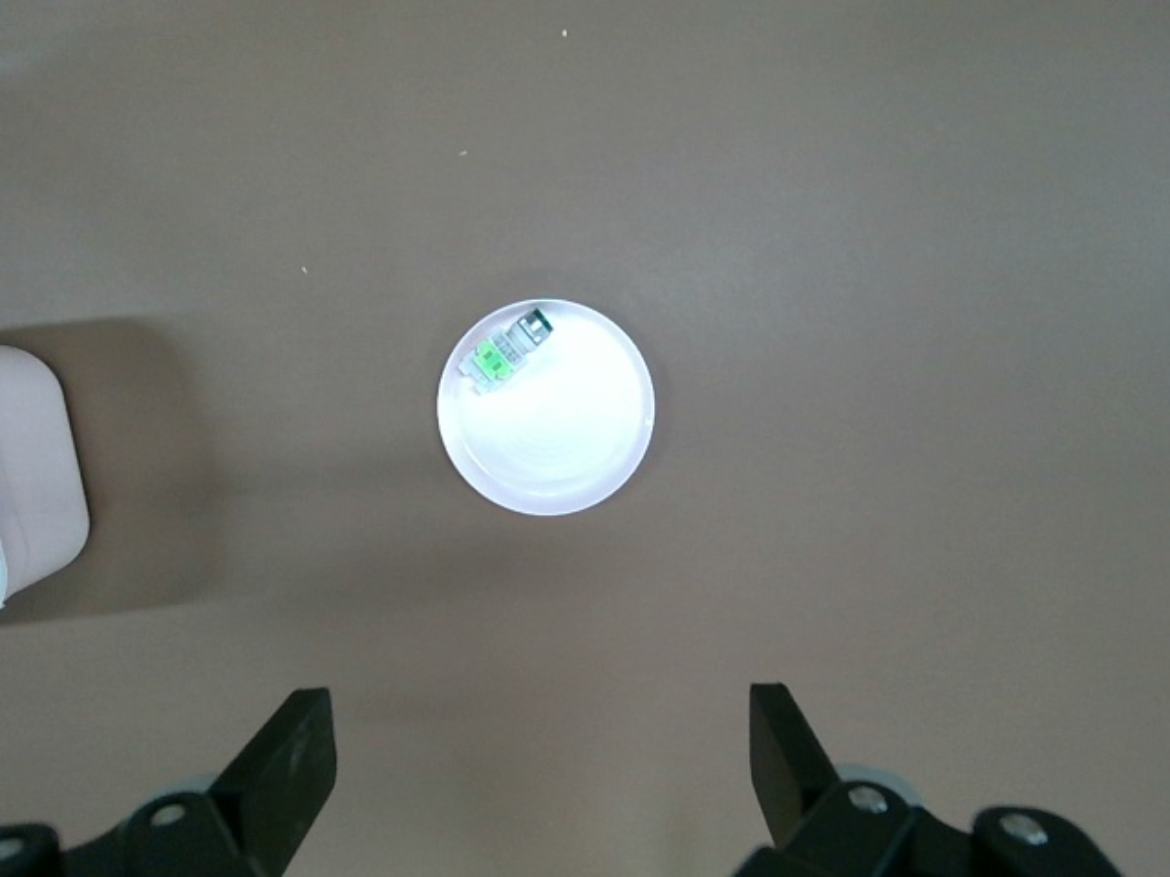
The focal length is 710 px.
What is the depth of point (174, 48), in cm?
57.6
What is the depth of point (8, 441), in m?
0.52
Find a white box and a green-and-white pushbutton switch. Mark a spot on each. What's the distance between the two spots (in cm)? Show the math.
White box: at (42, 497), depth ≈ 54.9 cm
Green-and-white pushbutton switch: at (498, 357), depth ≈ 58.3 cm
Offset in the image plane ≈ 37.1 cm
Depth offset = 58.3 - 54.9 = 3.4 cm
Total distance = √(offset in the image plane² + depth offset²) = √(37.1² + 3.4²) = 37.3 cm
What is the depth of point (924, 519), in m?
0.64
